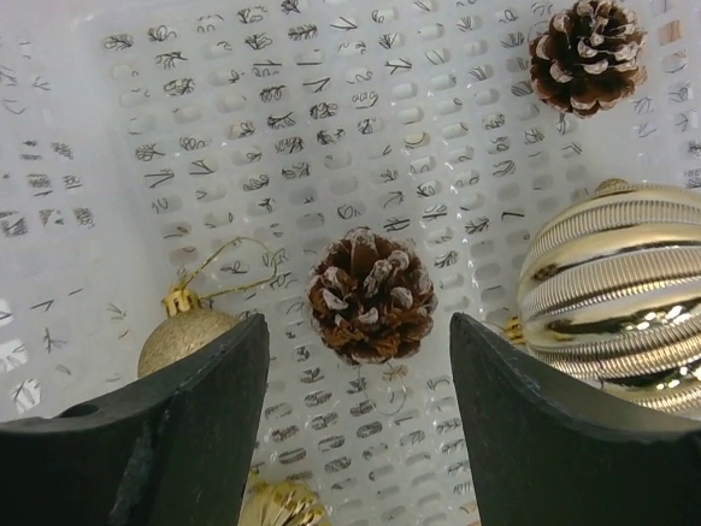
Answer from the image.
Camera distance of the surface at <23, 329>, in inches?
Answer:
Measured from the camera, the surface at <23, 329> is 6.7 in away.
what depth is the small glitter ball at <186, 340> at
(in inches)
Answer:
Measured from the camera, the small glitter ball at <186, 340> is 5.6 in away.
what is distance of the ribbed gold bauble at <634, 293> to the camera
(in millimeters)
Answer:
In this image, the depth of the ribbed gold bauble at <634, 293> is roughly 124 mm.
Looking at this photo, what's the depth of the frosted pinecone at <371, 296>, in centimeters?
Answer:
The frosted pinecone at <371, 296> appears at a camera distance of 15.8 cm.
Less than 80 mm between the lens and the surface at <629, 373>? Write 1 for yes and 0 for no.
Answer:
0
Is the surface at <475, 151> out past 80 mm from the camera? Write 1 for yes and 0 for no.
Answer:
1
